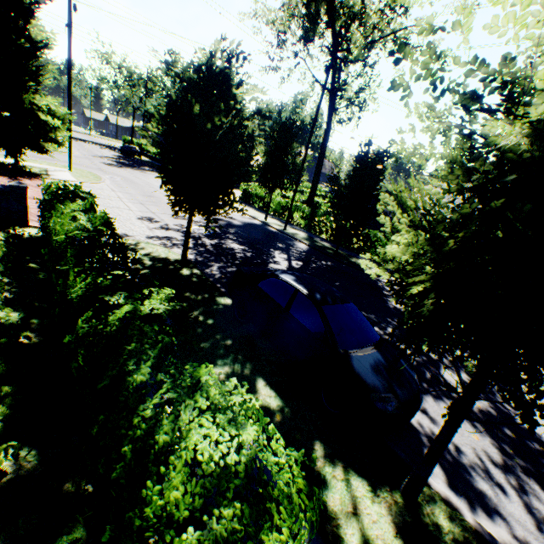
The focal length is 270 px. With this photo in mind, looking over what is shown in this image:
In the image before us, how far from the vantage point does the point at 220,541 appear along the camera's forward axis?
1693 mm

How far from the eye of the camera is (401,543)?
3.30 m

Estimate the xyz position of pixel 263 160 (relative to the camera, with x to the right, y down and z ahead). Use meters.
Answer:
(-0.59, -8.23, 20.02)

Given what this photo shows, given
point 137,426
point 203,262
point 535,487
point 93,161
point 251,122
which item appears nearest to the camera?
point 137,426

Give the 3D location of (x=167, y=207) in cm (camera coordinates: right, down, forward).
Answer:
(-654, -400, 1695)

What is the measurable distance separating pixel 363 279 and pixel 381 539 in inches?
437

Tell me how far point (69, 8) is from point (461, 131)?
24.1m

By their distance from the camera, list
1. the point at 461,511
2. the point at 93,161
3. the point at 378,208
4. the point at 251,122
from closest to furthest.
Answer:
the point at 378,208
the point at 461,511
the point at 251,122
the point at 93,161

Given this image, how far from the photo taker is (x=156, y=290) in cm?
446

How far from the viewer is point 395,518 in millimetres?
3551

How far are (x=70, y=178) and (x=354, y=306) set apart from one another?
1940 centimetres

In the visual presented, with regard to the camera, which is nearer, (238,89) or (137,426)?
(137,426)

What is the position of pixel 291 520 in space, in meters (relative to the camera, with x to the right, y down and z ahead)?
(0.15, 1.91, 2.09)

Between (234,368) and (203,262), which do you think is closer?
(234,368)

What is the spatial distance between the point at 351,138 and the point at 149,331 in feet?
16.2

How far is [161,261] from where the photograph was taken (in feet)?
29.9

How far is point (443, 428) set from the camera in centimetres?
345

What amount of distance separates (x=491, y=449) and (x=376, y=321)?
443 centimetres

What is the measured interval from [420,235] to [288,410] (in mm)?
3593

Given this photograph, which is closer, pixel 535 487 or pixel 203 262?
pixel 535 487

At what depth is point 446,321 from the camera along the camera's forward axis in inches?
119

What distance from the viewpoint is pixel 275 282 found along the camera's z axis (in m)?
6.22

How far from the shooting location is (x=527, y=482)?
4742 millimetres
